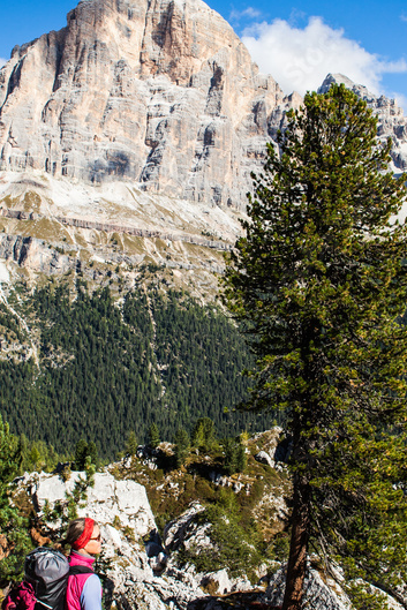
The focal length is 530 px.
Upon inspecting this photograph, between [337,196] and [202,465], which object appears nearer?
[337,196]

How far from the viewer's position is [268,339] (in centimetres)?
1558

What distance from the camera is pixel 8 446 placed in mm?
28881

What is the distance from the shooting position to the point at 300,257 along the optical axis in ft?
48.6

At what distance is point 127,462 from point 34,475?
3511 cm

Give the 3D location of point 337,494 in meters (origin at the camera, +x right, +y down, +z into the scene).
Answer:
(3.61, 5.08, 14.78)

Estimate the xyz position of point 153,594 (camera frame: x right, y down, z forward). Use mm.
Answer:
(-2524, 14584, 27760)

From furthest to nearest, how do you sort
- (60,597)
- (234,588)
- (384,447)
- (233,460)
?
(233,460)
(234,588)
(384,447)
(60,597)

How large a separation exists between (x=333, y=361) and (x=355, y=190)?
4743 millimetres

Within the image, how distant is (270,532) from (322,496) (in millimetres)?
48054

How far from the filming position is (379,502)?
1368 cm

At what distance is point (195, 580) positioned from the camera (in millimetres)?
39727

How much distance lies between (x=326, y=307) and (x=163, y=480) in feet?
194

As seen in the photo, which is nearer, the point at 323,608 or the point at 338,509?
the point at 338,509

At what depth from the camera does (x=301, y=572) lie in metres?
15.2

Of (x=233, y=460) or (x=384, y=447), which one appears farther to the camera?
(x=233, y=460)

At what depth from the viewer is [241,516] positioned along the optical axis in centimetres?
5877

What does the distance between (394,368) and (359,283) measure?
239 centimetres

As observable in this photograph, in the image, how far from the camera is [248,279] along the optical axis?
15.5 meters

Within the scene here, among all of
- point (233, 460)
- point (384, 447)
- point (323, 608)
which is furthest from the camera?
point (233, 460)

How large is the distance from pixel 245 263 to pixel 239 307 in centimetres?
139

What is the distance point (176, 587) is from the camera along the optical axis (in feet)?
98.0

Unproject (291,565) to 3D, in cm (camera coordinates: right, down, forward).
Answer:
(244, 724, 1533)
